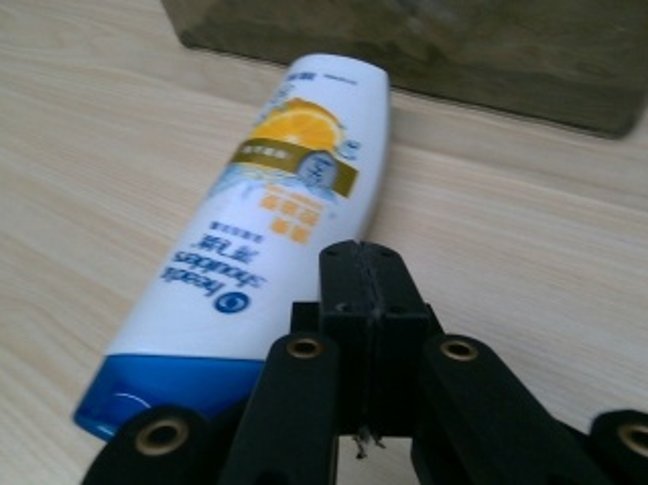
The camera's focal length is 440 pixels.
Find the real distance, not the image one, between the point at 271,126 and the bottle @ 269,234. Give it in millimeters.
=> 50 mm.
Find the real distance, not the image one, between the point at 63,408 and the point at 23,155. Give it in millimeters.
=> 160 mm.
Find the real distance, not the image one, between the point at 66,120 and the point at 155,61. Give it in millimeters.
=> 65 mm.
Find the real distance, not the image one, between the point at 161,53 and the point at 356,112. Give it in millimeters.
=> 172 mm.
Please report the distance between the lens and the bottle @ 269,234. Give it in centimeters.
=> 14.3 cm.
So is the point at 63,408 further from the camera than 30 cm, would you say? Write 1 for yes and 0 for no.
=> 0
